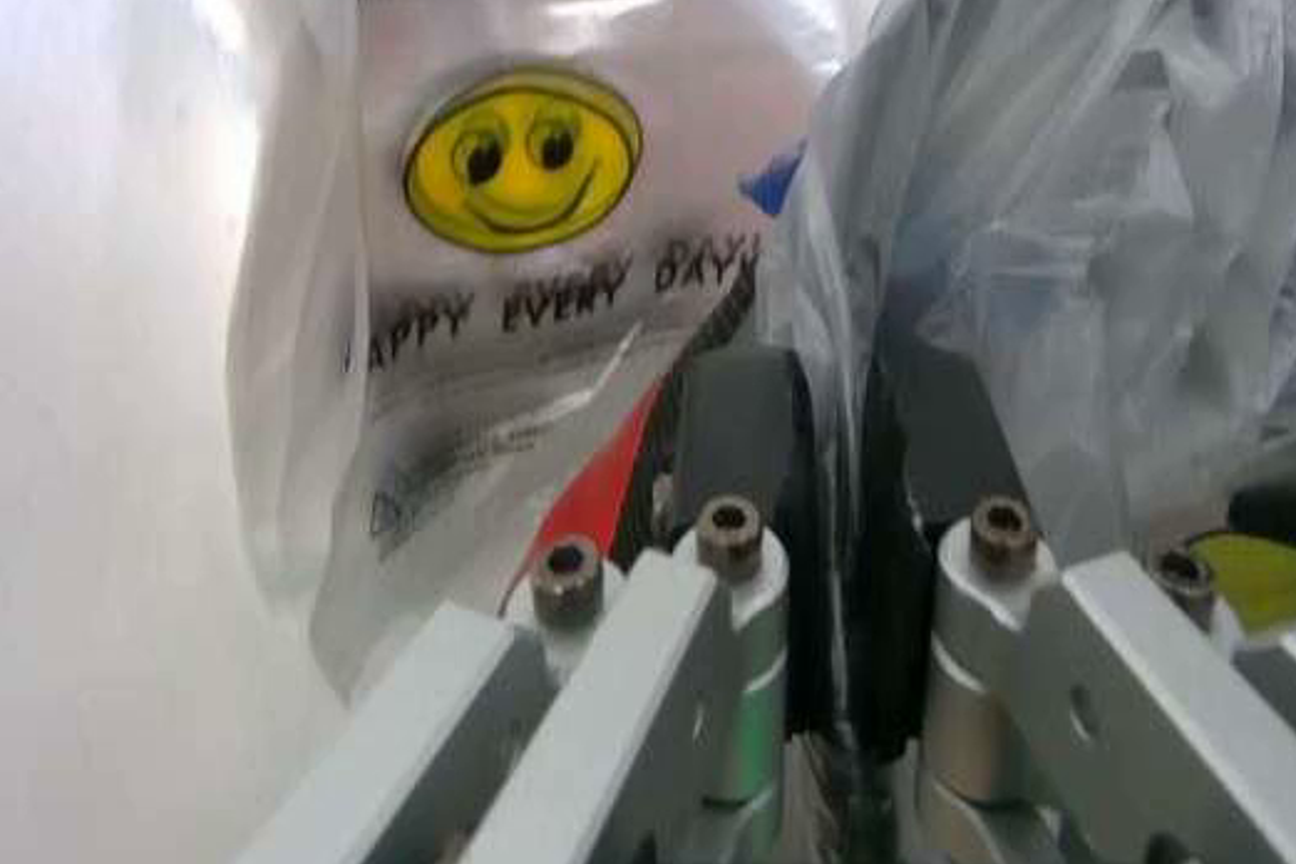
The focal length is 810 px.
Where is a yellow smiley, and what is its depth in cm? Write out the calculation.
Pixel: (530, 157)
Edges: (408, 161), (636, 161)
Apparent size = 636 - 408 = 228 px
Physical size ≈ 10.7 cm
Depth = focal length × physical size / apparent size = 810 × 10.7 / 228 = 38.0 cm
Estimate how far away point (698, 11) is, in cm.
37.0
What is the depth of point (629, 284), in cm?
42.4
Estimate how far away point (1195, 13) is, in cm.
16.5
